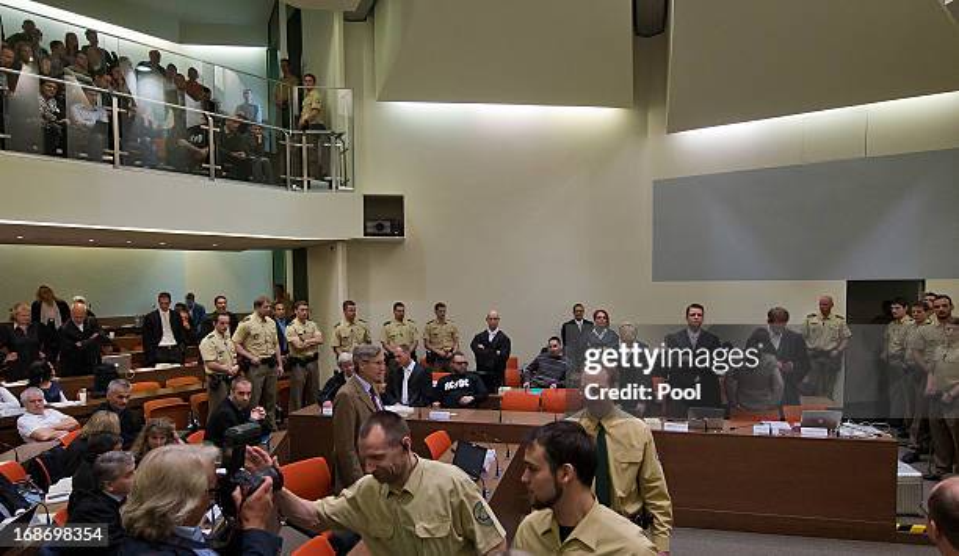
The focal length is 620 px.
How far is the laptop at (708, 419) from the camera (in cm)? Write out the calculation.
Opposite edges: (688, 418), (725, 420)
Physical span: about 31.5 cm
Span in pixels = sqrt((725 - 688)^2 + (420 - 418)^2) = 37 px
Depth = focal length * physical span / span in pixels = 620 * 31.5 / 37 = 527.8 cm
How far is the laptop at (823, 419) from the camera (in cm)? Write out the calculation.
Opposite edges: (800, 420), (841, 420)
Physical span: about 32.6 cm
Span in pixels = 841 - 800 = 41 px
Depth = focal length * physical span / span in pixels = 620 * 32.6 / 41 = 493.0 cm
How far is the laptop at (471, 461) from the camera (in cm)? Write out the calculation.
Opposite edges: (474, 443), (474, 480)
Physical span: about 25.1 cm
Span in pixels = 480 - 443 = 37 px
Depth = focal length * physical span / span in pixels = 620 * 25.1 / 37 = 420.6 cm
